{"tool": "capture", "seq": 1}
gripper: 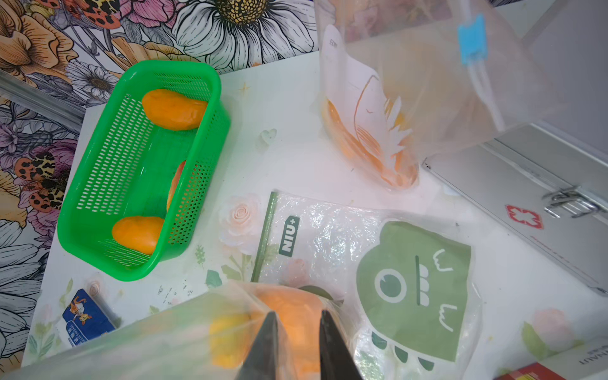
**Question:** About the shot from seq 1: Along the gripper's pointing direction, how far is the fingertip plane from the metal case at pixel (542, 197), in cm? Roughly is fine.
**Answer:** Something like 13 centimetres.

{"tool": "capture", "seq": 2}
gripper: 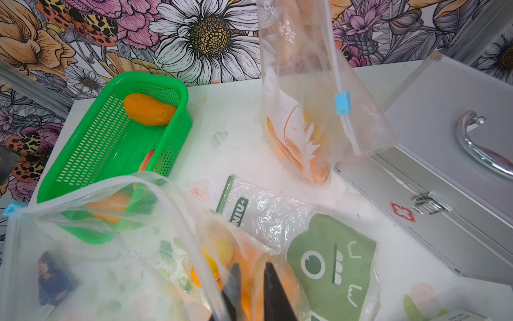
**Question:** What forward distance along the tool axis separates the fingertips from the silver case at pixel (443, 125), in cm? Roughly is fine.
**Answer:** Something like 16 centimetres.

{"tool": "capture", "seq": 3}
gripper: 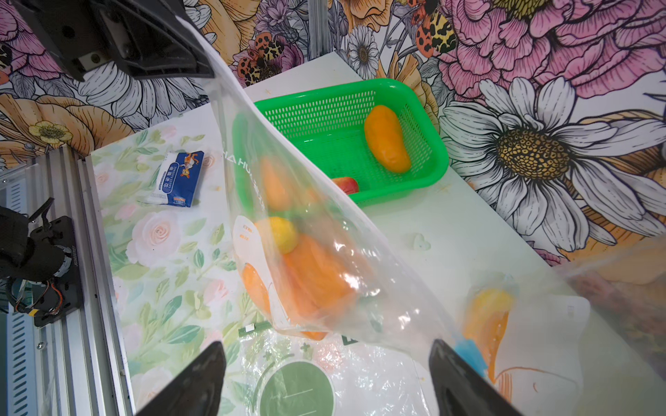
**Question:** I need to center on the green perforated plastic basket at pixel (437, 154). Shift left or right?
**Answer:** Confirmed: right.

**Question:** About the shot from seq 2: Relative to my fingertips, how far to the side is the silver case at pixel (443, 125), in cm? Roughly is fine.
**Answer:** Best guess: 23 centimetres to the right.

